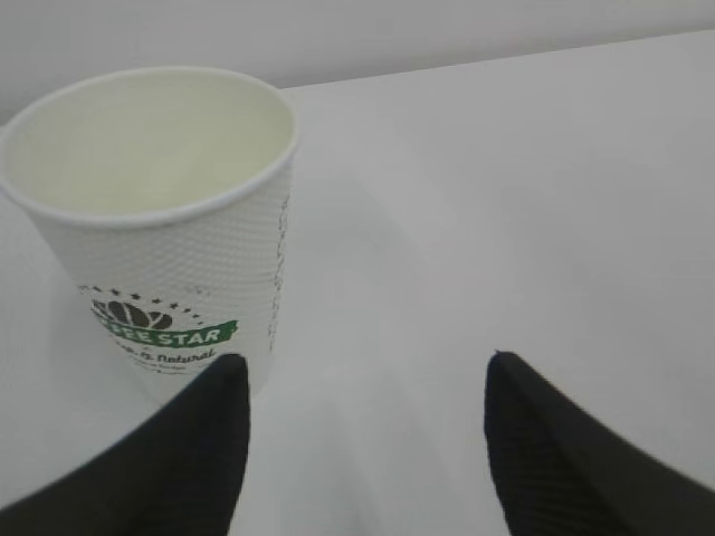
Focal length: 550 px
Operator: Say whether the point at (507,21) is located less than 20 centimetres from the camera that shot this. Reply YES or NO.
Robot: NO
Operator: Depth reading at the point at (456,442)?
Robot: roughly 22.4 centimetres
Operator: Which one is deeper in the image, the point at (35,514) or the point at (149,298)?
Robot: the point at (149,298)
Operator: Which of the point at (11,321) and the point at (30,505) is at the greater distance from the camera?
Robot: the point at (11,321)
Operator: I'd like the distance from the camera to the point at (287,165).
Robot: roughly 17.6 centimetres
